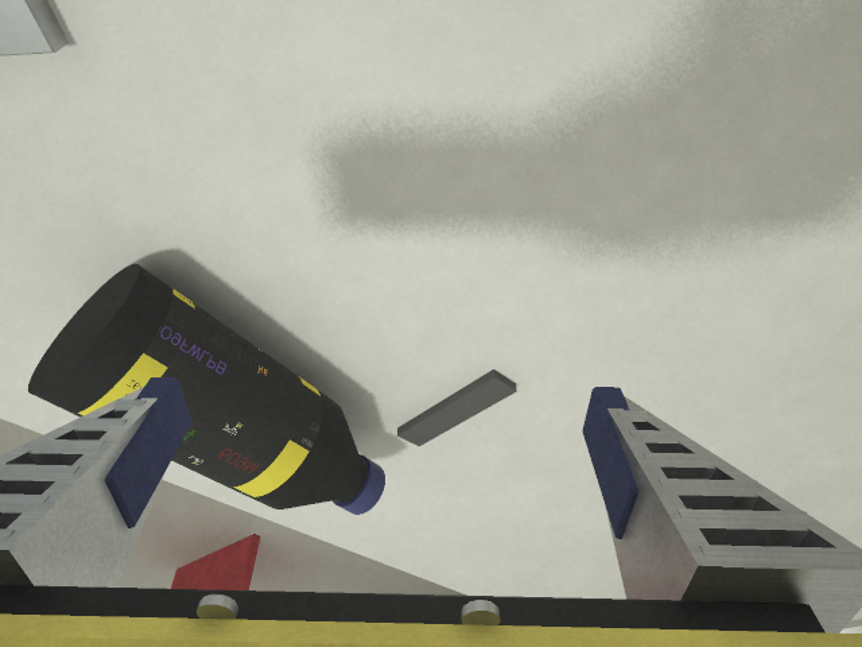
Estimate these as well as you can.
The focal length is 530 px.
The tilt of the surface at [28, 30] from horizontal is 0°.
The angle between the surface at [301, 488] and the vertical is 65°.
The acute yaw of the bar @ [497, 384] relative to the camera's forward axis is 44°.
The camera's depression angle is 44°.
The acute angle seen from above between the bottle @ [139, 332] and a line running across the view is 55°.
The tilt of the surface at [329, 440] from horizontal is 75°.
